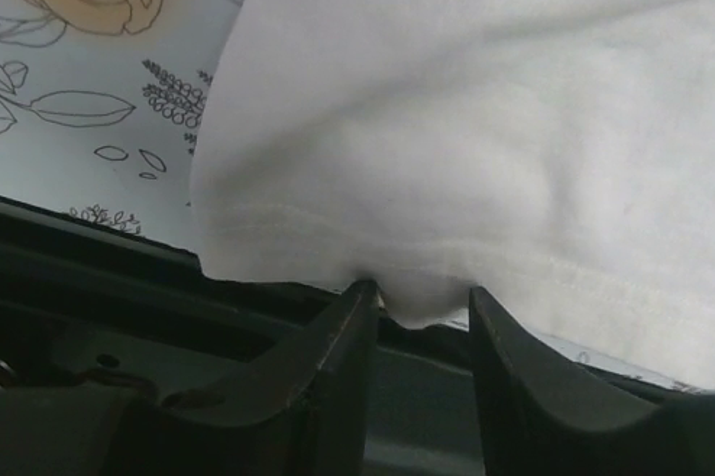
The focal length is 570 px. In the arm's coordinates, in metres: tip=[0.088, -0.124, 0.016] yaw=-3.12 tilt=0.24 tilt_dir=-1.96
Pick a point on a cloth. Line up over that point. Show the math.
Cloth: at (597, 100)
Where the gripper would land: (416, 286)
Offset right in the picture ≈ 0.040 m
Offset up in the picture ≈ 0.052 m
Picture right, in the arm's axes = (cos(yaw), sin(yaw)) = (cos(-3.12), sin(-3.12)) = (-1.000, -0.022)
Picture up, in the arm's axes = (-sin(yaw), cos(yaw)) = (0.022, -1.000)
Move = offset right × picture right + offset up × picture up = 0.040 × (-1.000, -0.022) + 0.052 × (0.022, -1.000) = (-0.039, -0.053) m
Target = tip + move = (0.088, -0.124) + (-0.039, -0.053) = (0.049, -0.177) m
Distance to move = √((-0.039)² + (-0.053)²) = 0.066 m
Lined up already (within 0.02 m)? 0.066 ≥ 0.02, so no
